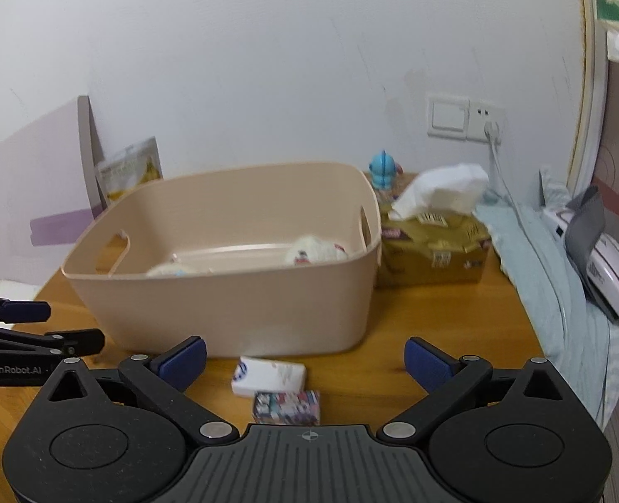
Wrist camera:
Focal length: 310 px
### I want to know how far the spot at [449, 335] is from the camera. Measure in cm.
Around 27.6 centimeters.

### distance from camera to the spot at [138, 153] (cm)?
Around 44.9 centimeters.

### I need to know which is nearer the camera, the spot at [535, 363] or the spot at [293, 210].
The spot at [535, 363].

